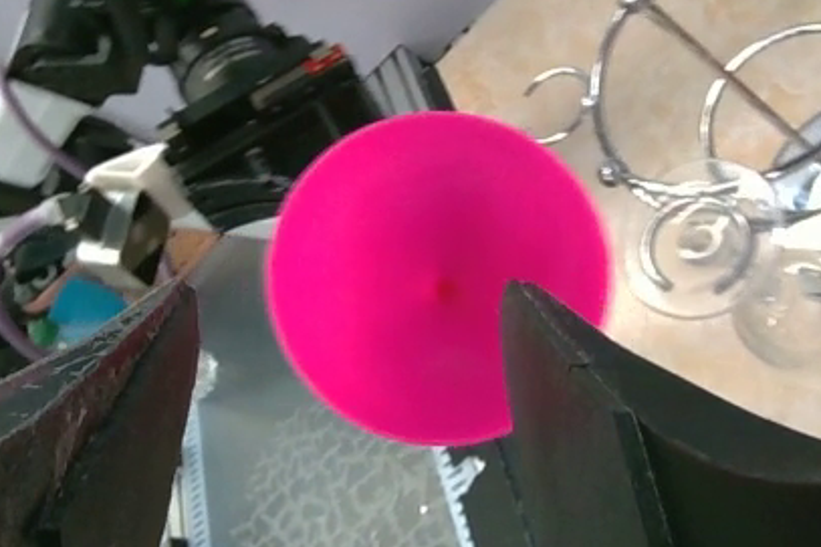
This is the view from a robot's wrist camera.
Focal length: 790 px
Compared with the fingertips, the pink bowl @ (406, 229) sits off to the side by 1.2 cm right.
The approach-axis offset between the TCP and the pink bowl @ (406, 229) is 4.0 cm.
